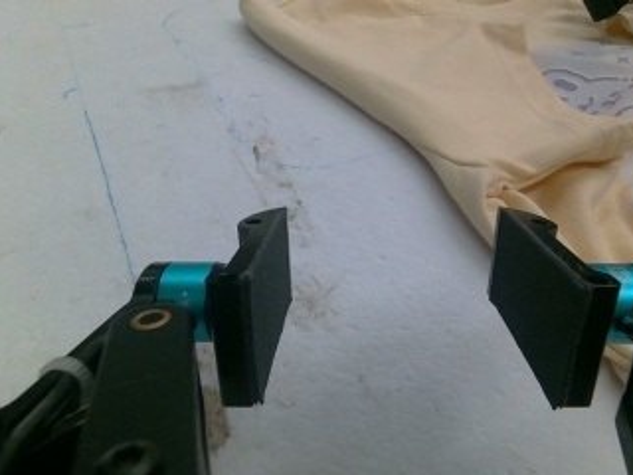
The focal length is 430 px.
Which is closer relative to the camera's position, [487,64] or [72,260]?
[72,260]

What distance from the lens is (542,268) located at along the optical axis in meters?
0.079

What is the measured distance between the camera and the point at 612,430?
111 millimetres

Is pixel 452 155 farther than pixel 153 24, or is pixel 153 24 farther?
pixel 153 24

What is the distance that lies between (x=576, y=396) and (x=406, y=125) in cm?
13.8

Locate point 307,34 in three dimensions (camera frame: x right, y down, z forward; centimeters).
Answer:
(-0.4, -10.9, 23.1)

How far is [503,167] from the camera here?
160 millimetres

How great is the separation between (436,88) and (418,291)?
0.399ft

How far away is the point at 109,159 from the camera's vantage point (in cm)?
17.7

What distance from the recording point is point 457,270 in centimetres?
14.6

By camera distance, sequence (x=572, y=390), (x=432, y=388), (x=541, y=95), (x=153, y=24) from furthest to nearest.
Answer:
(x=153, y=24)
(x=541, y=95)
(x=432, y=388)
(x=572, y=390)

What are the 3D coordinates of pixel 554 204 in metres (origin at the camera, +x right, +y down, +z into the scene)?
(0.092, -0.013, 0.158)

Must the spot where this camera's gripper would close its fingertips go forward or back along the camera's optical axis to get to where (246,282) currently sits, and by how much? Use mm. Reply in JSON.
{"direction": "back", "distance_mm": 36}

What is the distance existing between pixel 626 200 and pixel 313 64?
15.6 cm

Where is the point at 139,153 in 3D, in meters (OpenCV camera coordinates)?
(-0.071, -0.034, 0.180)

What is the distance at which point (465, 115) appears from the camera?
0.196 metres

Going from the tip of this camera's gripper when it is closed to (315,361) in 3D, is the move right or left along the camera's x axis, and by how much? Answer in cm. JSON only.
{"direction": "left", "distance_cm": 2.0}

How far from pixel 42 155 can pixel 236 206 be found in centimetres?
8.2

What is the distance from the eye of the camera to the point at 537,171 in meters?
0.160

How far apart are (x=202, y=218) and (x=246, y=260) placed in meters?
0.084

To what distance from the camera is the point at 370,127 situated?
0.651 feet

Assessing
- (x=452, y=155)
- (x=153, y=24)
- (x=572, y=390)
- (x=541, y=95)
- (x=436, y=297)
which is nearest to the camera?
(x=572, y=390)

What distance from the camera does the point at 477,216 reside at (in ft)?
0.502

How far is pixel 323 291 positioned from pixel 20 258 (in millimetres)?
97

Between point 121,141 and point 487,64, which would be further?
point 487,64

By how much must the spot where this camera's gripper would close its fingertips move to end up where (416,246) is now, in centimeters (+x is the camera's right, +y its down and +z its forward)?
(1.6, 0.1, 4.2)

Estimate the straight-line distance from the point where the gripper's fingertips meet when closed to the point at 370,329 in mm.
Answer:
33
